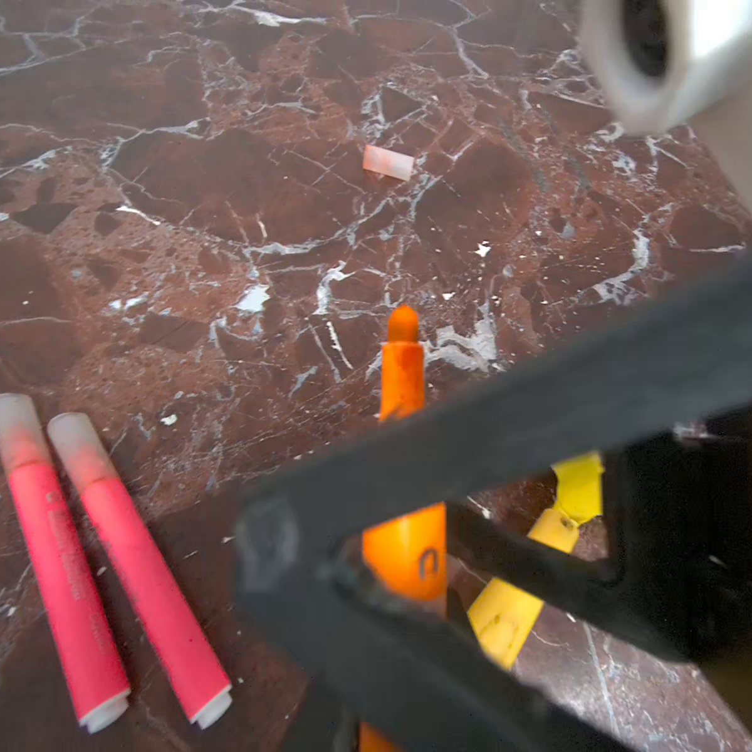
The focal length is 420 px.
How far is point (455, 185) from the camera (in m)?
0.323
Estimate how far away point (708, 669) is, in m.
0.083
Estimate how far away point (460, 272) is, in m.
0.284
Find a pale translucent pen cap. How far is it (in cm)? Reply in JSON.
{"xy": [12, 408], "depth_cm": 18.5}
